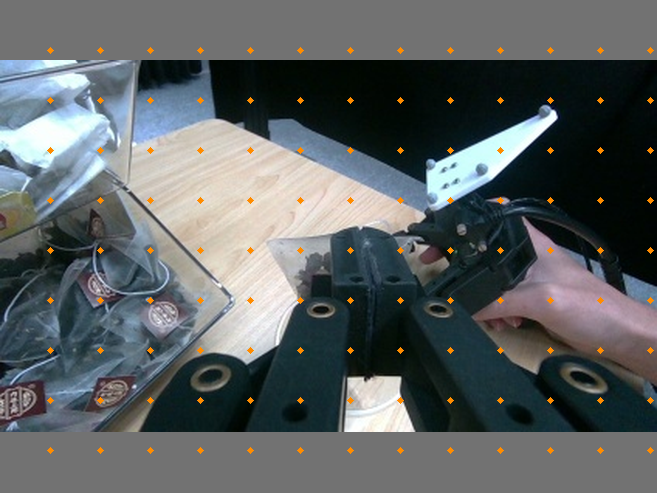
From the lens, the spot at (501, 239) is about 22.7 centimeters away.
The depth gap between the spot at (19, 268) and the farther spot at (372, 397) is 4.9 centimeters.
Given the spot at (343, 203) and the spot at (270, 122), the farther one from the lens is the spot at (270, 122).
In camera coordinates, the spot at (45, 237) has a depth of 19.4 centimeters.
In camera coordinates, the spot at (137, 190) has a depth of 38.1 centimeters.
